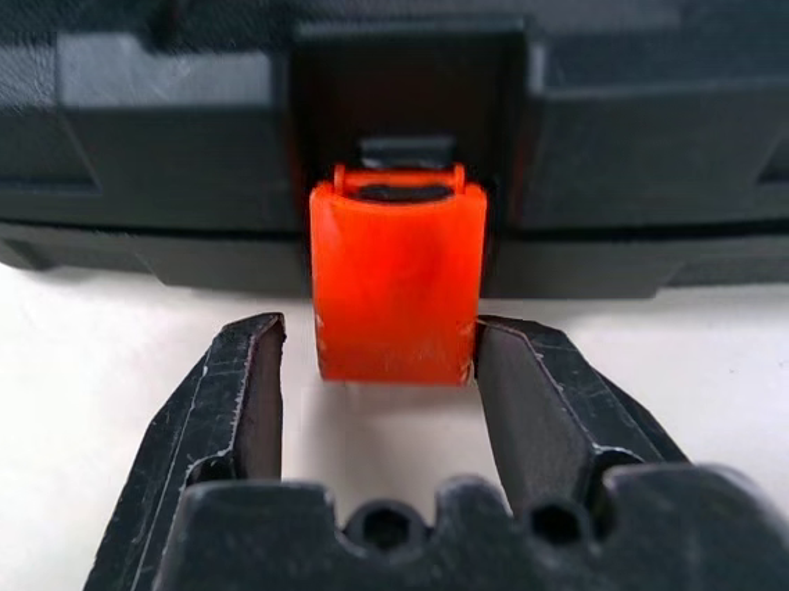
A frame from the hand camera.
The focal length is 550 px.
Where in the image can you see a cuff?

This photo doesn't show any cuff.

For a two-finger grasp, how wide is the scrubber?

I can't spot any scrubber.

How far back from the lens is the latch?

9.2 cm

